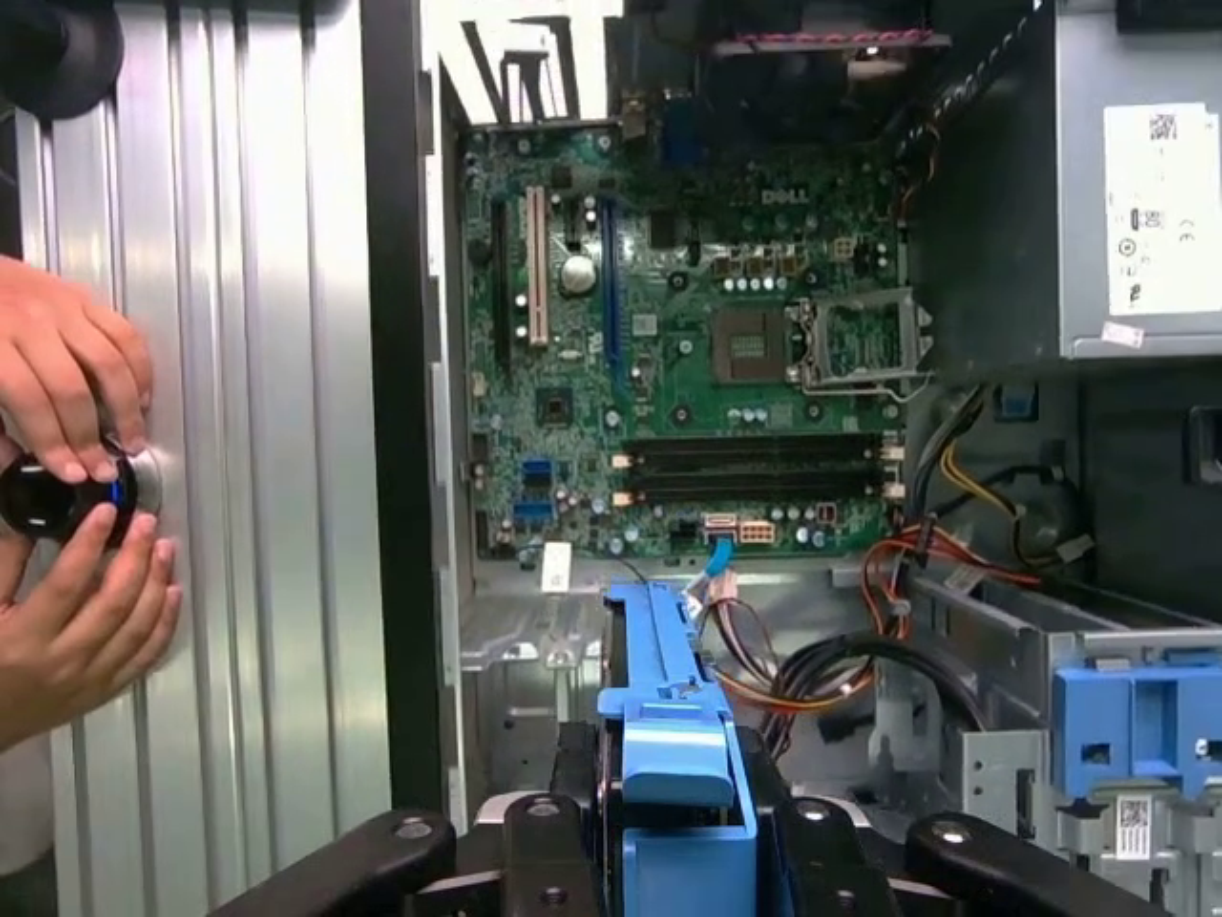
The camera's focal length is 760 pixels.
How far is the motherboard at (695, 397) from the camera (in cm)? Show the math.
True size ≈ 21.5 cm
Endpoints: (693, 169), (698, 553)
Size in the image = √((698 - 693)² + (553 - 169)²) = 384 px
Depth = focal length · true size / size in the image = 760 · 21.5 / 384 = 42.6 cm
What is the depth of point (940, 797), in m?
0.385
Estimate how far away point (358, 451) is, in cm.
44.9
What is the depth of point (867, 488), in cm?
42.3
